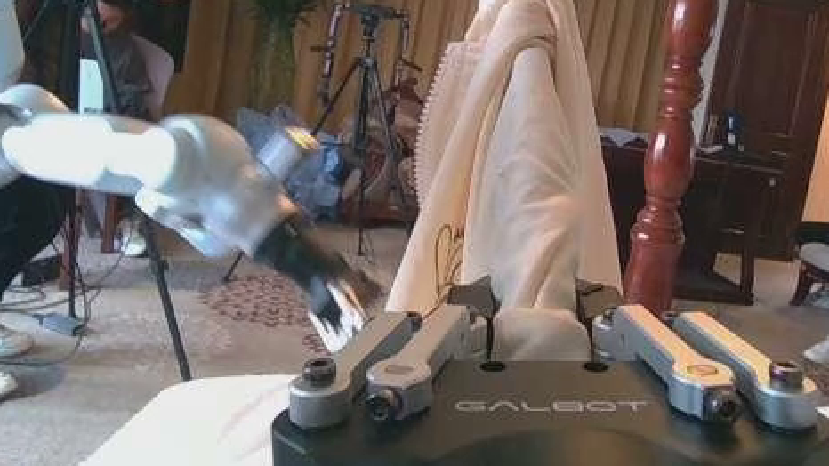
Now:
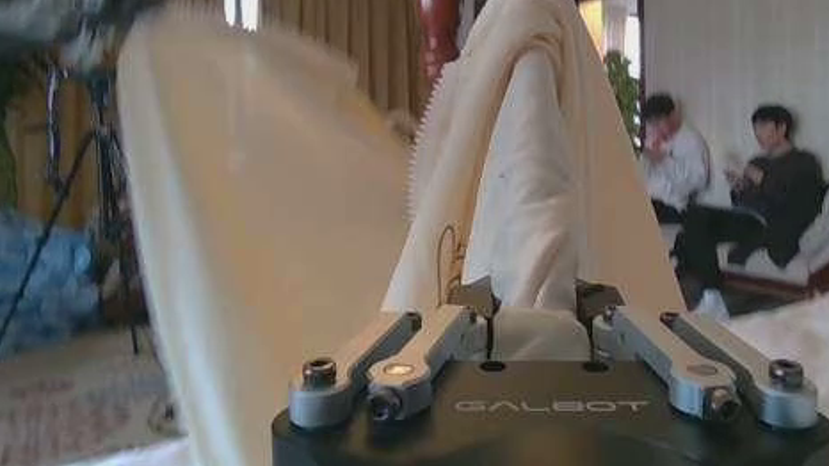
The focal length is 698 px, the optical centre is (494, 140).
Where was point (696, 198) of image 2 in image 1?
out of view
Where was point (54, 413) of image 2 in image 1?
[292, 288]
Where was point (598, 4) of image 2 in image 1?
out of view
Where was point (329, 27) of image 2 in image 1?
out of view
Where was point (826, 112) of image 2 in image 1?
out of view
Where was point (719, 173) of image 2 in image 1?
out of view
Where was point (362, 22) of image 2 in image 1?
out of view
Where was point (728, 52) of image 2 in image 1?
out of view
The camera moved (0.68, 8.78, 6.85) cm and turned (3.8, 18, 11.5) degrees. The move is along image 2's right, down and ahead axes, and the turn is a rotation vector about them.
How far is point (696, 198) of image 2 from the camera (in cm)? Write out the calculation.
Same point in image 1: out of view, so can't triangulate
Depth by eye ≈ 450.1 cm
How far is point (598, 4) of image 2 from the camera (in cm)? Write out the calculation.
Same point in image 1: out of view, so can't triangulate
Depth by eye ≈ 545.4 cm
